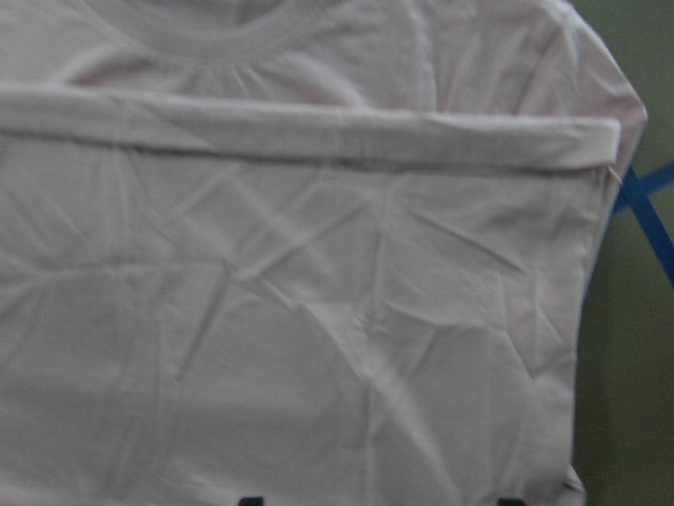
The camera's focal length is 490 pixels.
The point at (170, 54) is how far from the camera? 29 centimetres.
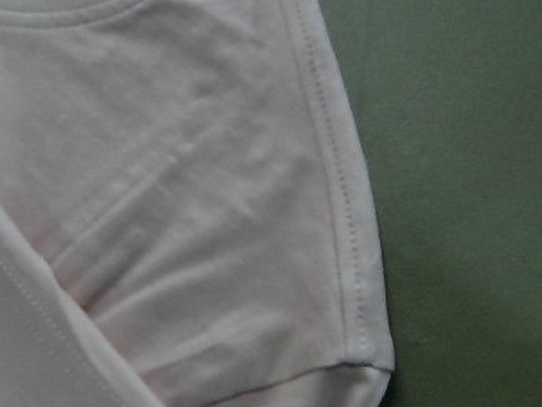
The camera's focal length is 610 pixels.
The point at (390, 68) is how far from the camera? 17 centimetres.
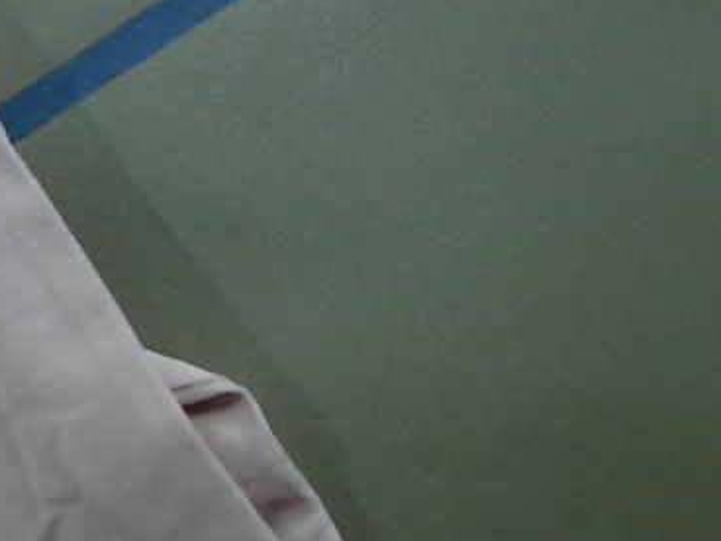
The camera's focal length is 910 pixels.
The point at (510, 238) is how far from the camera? 18 centimetres.
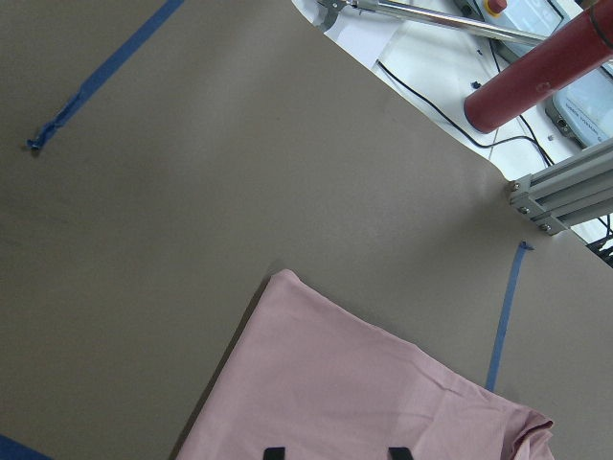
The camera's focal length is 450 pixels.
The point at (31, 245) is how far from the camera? 26 centimetres.
